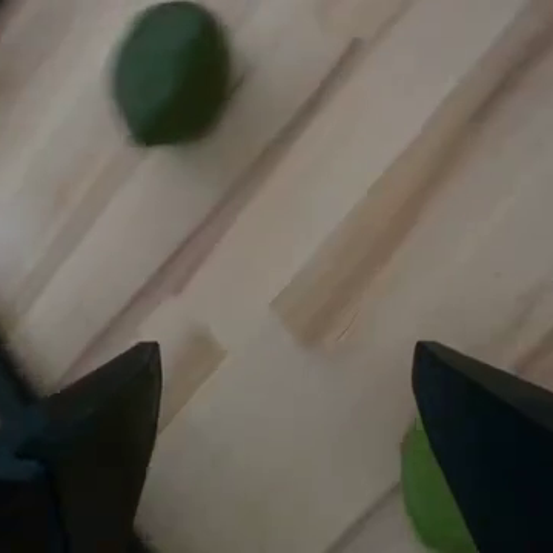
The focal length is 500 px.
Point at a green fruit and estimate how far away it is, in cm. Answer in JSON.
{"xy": [171, 86], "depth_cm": 23.3}
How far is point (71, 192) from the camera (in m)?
0.300
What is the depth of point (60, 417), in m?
0.070
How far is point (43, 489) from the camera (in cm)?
5.8
